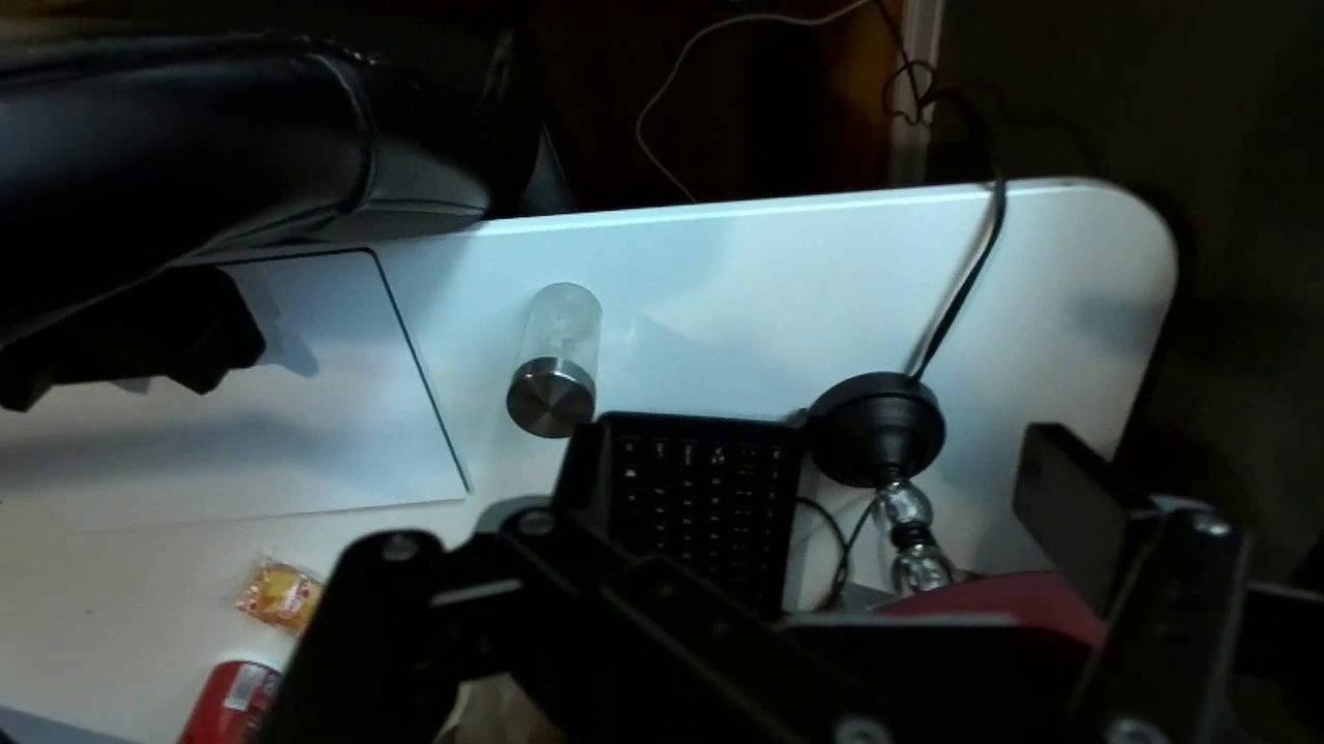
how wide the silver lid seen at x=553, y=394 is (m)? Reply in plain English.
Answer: Edge to edge, the silver lid seen at x=553, y=394 spans 0.044 m.
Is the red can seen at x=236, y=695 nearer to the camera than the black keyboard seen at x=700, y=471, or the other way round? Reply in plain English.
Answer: Between the black keyboard seen at x=700, y=471 and the red can seen at x=236, y=695, the lens is nearest to the black keyboard.
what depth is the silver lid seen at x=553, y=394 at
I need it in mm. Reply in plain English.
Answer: From where the picture was taken, the silver lid seen at x=553, y=394 is about 376 mm away.
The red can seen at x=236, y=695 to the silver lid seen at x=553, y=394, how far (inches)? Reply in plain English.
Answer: Between the red can seen at x=236, y=695 and the silver lid seen at x=553, y=394, the distance is 16.9 in.
